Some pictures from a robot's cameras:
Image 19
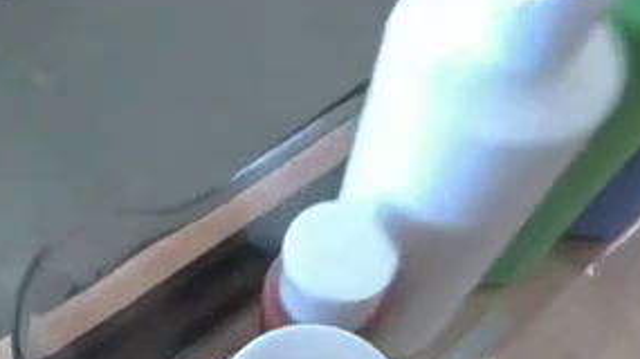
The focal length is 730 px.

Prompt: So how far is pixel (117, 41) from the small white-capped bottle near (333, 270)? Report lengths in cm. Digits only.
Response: 134

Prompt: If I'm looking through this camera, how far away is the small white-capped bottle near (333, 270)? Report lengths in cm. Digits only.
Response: 17

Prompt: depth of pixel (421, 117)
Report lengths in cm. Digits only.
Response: 15

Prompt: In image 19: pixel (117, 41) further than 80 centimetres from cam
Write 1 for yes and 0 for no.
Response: 1

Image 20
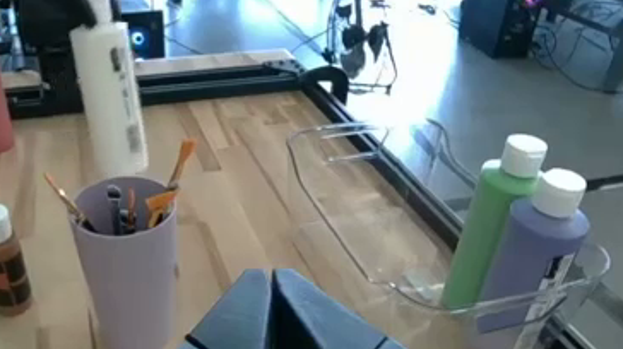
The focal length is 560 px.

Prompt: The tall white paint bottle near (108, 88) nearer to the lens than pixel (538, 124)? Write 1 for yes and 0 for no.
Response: 1

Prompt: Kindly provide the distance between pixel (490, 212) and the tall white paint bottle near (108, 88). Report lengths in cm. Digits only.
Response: 32

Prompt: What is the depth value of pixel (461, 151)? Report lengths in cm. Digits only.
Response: 251

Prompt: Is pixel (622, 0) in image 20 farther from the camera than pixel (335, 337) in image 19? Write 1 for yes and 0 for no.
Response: 1

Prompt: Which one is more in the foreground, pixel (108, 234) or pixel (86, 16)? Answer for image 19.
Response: pixel (108, 234)

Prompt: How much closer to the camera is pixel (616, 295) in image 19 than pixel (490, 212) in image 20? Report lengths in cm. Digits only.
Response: 15

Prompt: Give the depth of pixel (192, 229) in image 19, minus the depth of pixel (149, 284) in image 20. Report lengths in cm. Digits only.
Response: -12

